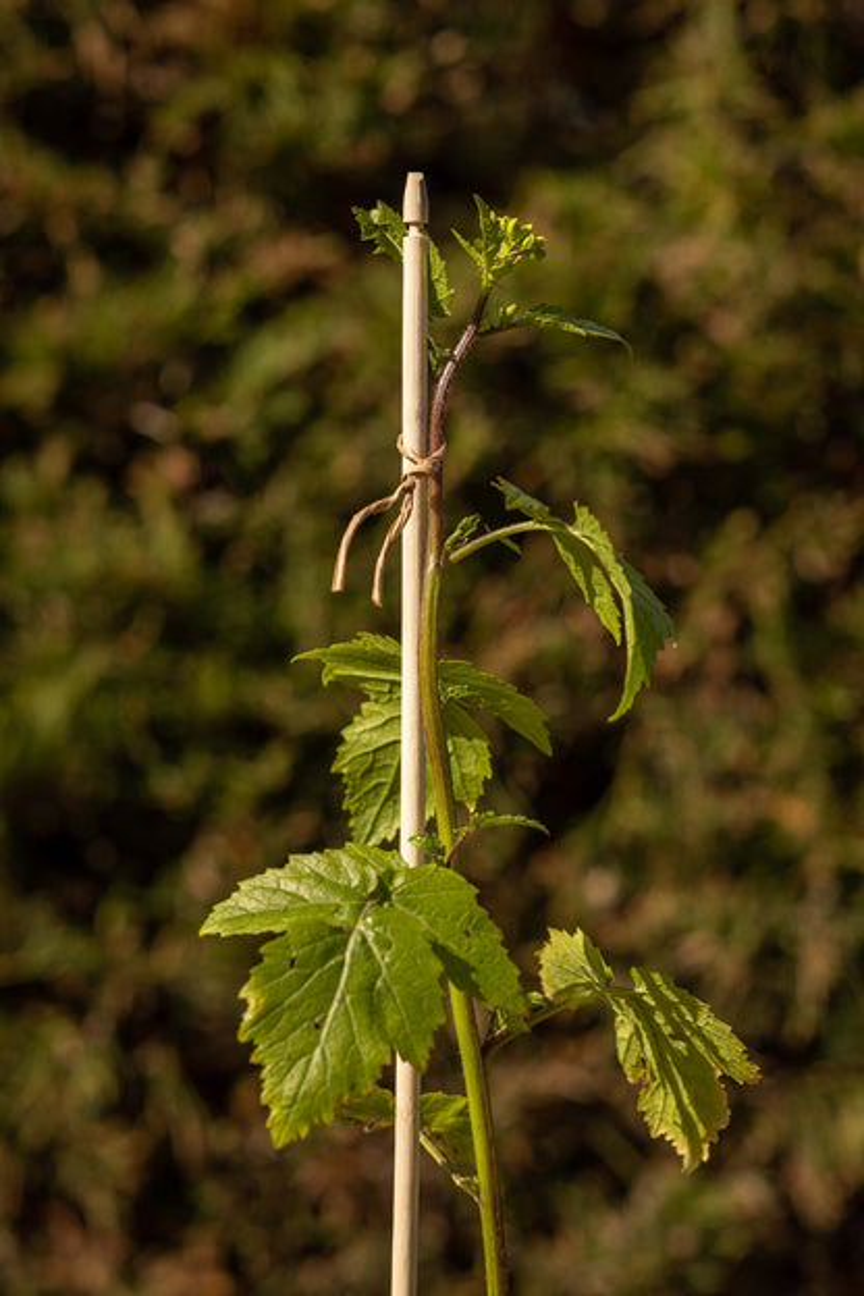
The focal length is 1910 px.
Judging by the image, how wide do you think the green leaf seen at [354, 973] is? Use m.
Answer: About 0.113 m, judging by the image.
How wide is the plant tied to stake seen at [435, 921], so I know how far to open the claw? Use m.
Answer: Around 0.243 m across.
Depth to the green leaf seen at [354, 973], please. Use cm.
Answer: 78.8 cm from the camera.
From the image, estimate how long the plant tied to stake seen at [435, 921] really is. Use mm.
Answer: Somewhere around 488 mm.
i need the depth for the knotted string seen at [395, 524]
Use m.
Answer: Maybe 0.879 m.
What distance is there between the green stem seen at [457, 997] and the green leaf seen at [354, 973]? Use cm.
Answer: 6.9 cm
